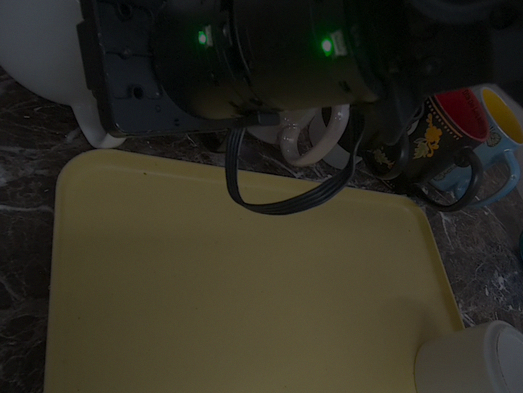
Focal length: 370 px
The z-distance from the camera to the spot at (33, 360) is 216 mm.
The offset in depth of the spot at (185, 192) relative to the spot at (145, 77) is 128 mm.
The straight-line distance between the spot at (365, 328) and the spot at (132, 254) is 208 mm.
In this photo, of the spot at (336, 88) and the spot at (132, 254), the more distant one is the spot at (132, 254).
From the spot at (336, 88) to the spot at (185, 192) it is 202 mm.
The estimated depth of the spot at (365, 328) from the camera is 329 mm.
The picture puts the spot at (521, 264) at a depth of 531 mm.
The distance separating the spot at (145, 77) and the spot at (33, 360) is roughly 157 mm.
